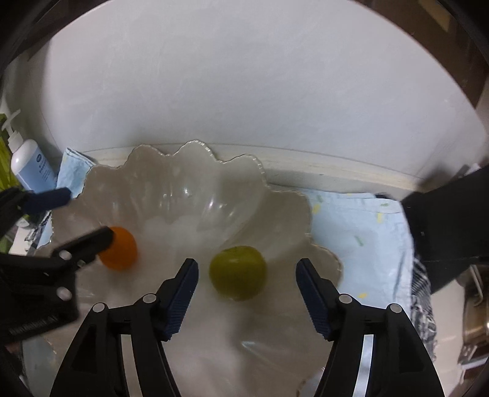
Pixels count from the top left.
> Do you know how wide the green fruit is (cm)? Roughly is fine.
The green fruit has a width of 5 cm.
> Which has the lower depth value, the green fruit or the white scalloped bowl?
Of the green fruit and the white scalloped bowl, the camera is closer to the green fruit.
